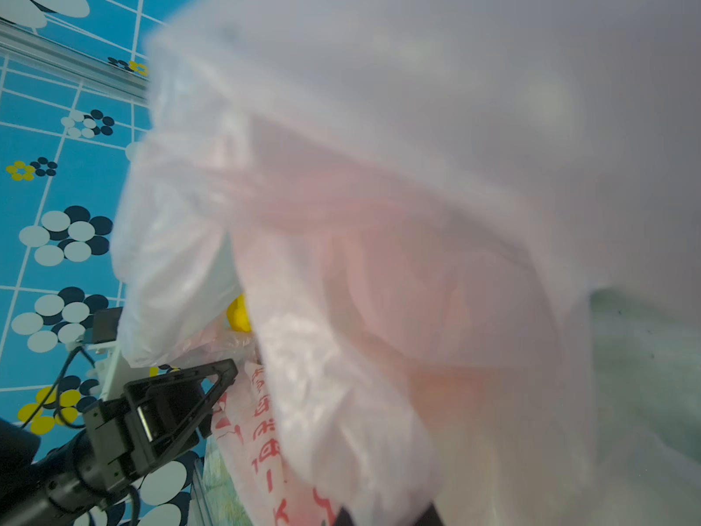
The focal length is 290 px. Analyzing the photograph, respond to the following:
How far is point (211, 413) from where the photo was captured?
28.7 cm

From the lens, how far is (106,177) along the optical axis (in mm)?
627

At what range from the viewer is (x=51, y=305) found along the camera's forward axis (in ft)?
1.930

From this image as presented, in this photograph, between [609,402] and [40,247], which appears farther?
[40,247]

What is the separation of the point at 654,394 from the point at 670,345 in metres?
0.017

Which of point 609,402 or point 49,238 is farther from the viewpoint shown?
point 49,238

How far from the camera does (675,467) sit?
8.8 centimetres

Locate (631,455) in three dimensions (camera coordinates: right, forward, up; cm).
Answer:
(10.3, 9.8, -6.7)

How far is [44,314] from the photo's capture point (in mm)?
584

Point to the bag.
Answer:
[394, 273]

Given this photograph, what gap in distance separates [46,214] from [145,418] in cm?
53.2

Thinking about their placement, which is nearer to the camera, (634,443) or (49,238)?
(634,443)

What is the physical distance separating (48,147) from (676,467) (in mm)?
852

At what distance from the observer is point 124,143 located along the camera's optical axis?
2.102 ft

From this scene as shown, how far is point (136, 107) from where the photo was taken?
2.135 ft

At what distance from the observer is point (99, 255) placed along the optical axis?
621 mm

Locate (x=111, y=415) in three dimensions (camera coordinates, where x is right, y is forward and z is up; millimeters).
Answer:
(-185, 257, -112)

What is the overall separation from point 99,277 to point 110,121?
0.944ft
